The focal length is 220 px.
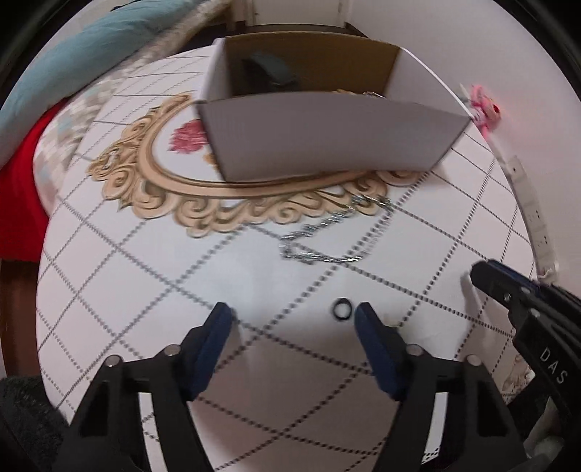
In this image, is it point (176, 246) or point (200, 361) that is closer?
point (200, 361)

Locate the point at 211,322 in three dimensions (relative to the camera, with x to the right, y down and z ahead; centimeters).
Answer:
(-3.7, 3.5, 9.3)

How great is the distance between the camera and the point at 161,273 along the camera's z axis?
125 mm

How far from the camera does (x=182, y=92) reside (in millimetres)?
189

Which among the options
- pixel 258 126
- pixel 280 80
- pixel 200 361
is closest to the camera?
pixel 200 361

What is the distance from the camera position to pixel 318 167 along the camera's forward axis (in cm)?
14.6

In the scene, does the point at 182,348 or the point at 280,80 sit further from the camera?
the point at 280,80

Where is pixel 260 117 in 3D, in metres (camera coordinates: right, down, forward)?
(-0.016, -0.065, 0.098)

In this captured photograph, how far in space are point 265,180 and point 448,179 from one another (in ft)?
0.53

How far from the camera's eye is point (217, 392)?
10.4 centimetres

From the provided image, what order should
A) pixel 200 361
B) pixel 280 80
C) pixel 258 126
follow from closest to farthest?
pixel 200 361, pixel 258 126, pixel 280 80

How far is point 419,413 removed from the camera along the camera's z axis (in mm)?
42

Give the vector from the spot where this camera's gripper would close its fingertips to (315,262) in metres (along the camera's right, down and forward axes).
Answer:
(0.014, -0.025, 0.001)

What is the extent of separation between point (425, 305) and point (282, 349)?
0.10 m

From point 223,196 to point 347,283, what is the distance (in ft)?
0.32

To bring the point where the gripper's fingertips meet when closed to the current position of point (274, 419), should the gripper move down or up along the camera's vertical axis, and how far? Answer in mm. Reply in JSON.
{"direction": "down", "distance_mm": 65}

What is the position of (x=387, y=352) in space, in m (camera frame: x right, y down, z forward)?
(0.036, 0.040, 0.073)

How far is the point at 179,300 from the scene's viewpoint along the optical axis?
4.72 inches

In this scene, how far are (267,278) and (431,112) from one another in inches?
5.60

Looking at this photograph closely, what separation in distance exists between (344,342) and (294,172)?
0.373 feet

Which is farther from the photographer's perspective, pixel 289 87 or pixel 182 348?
pixel 289 87

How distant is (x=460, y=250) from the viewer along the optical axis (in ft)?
0.46

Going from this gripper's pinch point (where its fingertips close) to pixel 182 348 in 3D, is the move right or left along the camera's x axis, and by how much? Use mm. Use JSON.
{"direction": "left", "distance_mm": 43}

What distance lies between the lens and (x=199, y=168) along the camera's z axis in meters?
0.15

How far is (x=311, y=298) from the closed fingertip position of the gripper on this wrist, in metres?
0.01

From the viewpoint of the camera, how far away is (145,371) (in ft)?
0.20

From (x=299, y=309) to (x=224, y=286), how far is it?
0.04m
